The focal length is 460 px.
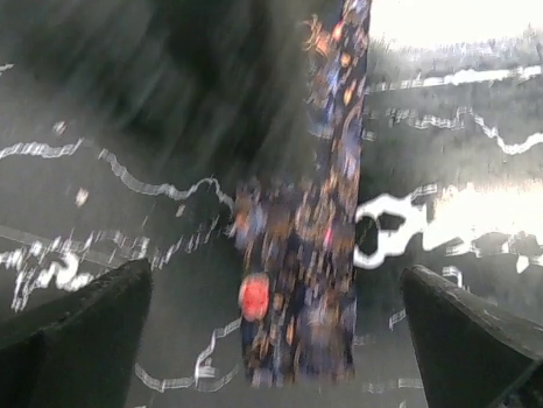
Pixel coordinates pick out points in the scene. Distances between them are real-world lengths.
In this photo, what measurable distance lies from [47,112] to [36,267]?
0.215 feet

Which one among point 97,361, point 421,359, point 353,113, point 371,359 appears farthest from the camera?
point 371,359

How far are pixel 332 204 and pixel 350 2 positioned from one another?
63mm

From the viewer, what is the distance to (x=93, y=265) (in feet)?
0.614

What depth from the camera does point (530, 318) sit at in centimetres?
16.7

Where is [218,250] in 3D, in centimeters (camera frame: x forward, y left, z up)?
(17.7, 2.1, -1.8)

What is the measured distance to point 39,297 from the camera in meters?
0.196

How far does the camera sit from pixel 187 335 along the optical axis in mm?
190

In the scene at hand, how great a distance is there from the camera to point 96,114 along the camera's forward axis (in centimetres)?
16.9

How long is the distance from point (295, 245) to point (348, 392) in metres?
0.086

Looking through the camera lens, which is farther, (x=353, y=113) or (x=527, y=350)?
(x=353, y=113)

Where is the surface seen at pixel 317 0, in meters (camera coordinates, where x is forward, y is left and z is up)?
(0.138, -0.014, 0.061)

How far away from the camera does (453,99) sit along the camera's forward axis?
0.150 metres

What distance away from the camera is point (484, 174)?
15.5 centimetres

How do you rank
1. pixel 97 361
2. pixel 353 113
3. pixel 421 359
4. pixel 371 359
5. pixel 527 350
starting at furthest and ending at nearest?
pixel 371 359 > pixel 353 113 > pixel 421 359 > pixel 97 361 > pixel 527 350

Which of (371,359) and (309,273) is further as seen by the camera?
(371,359)

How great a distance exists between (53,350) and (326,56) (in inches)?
4.30

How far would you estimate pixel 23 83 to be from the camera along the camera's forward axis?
170 mm

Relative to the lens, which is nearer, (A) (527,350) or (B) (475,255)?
(A) (527,350)

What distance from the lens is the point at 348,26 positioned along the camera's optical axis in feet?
0.468

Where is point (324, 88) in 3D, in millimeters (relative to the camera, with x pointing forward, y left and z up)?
(142, -17, 36)

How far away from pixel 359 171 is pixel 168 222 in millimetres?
75

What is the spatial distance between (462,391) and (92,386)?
0.084m
